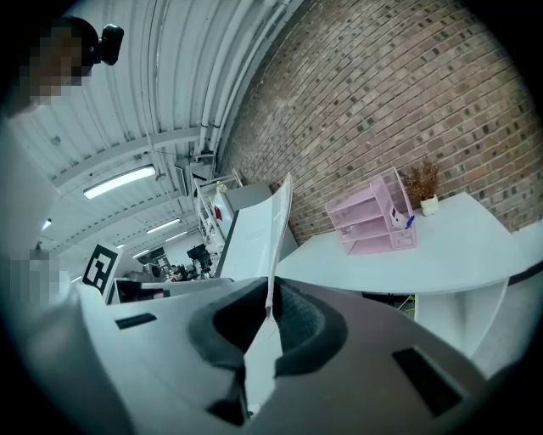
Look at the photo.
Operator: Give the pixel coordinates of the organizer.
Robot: (373, 217)
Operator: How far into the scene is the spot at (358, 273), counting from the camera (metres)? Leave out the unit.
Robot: 0.42
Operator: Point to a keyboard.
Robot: not in the image
